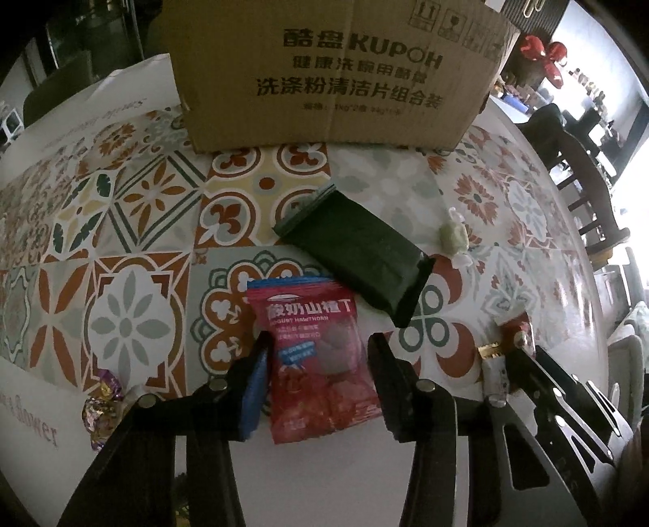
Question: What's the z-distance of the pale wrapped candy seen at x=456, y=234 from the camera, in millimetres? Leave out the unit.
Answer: 155

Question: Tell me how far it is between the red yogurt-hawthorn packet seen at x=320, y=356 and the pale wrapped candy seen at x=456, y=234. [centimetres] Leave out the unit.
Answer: 12

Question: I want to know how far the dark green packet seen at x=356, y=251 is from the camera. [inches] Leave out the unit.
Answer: 5

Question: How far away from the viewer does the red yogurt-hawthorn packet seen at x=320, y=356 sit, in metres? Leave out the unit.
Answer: 0.11

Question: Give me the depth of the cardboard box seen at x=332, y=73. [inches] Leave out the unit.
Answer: 5

